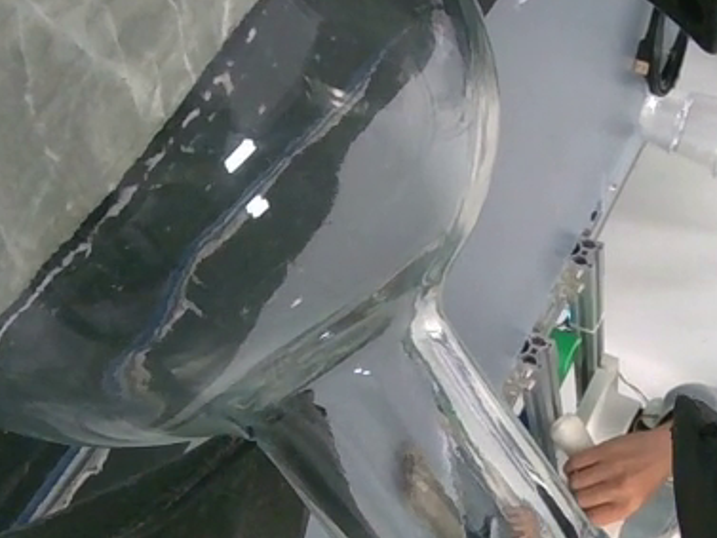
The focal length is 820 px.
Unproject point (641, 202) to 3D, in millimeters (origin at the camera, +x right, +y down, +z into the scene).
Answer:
(557, -134, 1558)

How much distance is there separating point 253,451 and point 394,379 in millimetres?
23

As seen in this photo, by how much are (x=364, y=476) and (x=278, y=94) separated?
5.0 centimetres

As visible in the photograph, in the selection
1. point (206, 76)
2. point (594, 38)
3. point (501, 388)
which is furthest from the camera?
point (501, 388)

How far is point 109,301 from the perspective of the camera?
0.343ft

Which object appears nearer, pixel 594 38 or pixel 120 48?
pixel 120 48

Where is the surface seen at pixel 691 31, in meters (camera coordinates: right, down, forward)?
(0.061, -0.044, 0.144)

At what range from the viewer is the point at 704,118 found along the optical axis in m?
0.833

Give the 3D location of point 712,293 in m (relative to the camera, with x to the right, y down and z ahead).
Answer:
(0.782, 0.052, 1.716)

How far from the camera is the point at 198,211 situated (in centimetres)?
10.1

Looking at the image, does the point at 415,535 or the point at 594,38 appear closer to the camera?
the point at 415,535

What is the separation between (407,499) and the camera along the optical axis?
10.9 centimetres

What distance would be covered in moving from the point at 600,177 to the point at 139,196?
0.749 m

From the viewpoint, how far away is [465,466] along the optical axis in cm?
10.9

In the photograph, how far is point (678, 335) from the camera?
77.24 inches

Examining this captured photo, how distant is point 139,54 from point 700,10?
0.093m

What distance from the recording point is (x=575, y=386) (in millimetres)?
966

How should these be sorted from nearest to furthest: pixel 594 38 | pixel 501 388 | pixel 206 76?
pixel 206 76 < pixel 594 38 < pixel 501 388

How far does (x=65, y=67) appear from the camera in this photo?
0.100 metres

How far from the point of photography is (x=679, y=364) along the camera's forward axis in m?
2.067

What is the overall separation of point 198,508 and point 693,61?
1.151 metres

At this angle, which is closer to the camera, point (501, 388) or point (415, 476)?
point (415, 476)

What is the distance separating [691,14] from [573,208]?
0.629 meters
